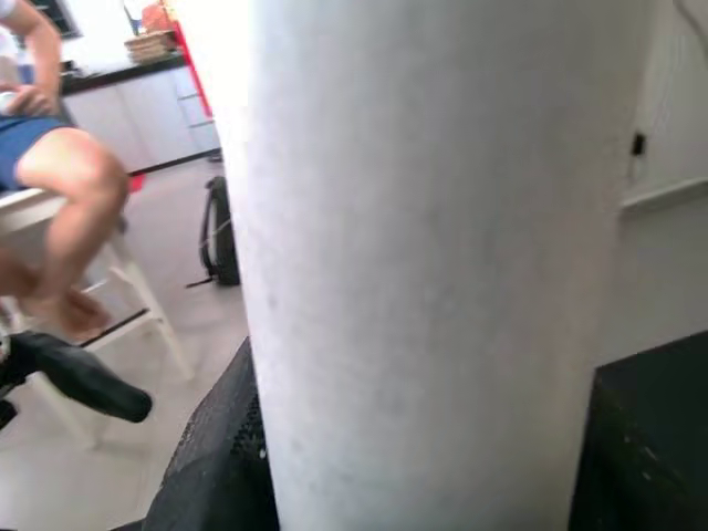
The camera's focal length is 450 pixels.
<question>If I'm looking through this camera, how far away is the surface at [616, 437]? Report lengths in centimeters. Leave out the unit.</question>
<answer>6</answer>
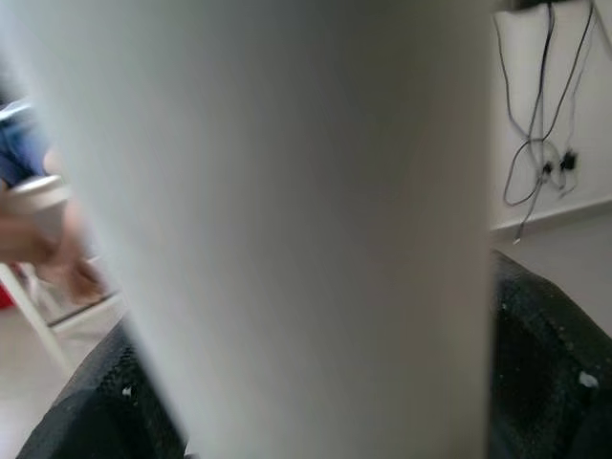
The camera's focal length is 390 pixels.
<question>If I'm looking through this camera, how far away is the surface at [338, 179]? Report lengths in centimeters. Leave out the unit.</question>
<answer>4</answer>
